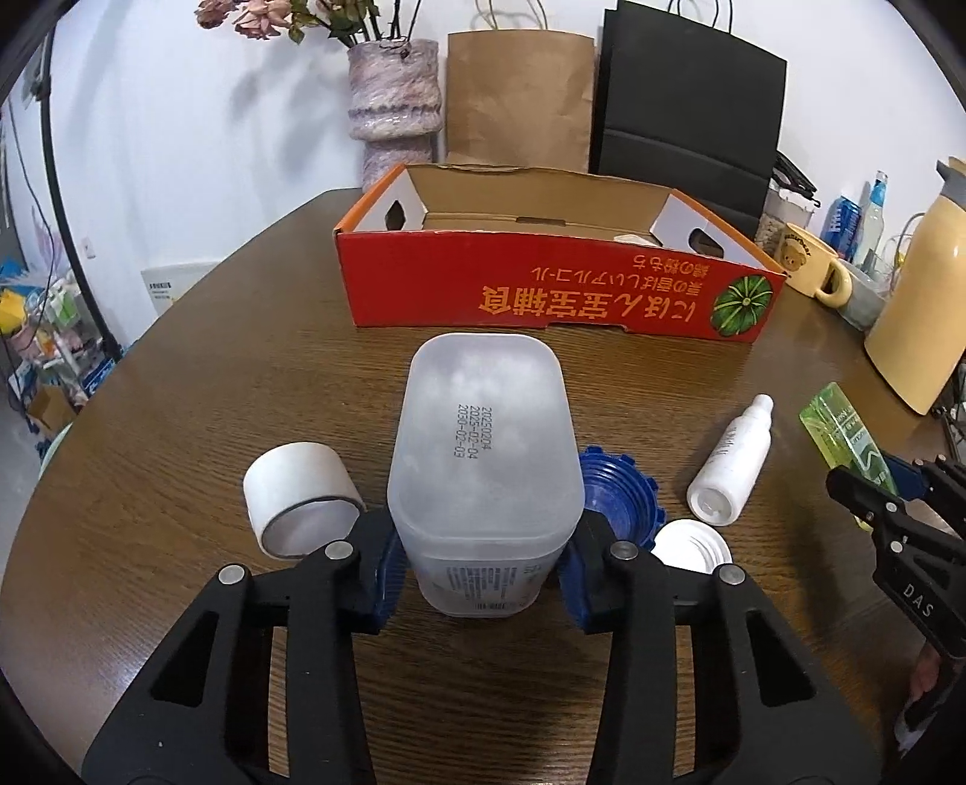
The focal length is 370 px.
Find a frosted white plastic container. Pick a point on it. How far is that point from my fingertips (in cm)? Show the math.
Where the fingertips would meet: at (479, 480), depth ≈ 13.1 cm
Frosted white plastic container: at (484, 494), depth ≈ 7.4 cm
Forward = object depth - fingertip depth = 7.4 - 13.1 = -5.7 cm
Right of the fingertips ≈ 0.1 cm
Down from the fingertips ≈ -1.2 cm
Straight-line distance = √(forward² + right² + down²) = √((-5.7)² + 0.1² + (-1.2)²) = 5.8 cm
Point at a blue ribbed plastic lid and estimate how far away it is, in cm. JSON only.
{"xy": [619, 491], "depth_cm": 14.1}
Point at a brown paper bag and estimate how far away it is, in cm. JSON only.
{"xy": [518, 88], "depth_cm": 37.3}
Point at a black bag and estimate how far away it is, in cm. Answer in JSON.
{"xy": [689, 102], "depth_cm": 30.5}
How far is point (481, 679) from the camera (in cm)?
9.9
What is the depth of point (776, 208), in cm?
36.4
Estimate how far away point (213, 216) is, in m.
0.60
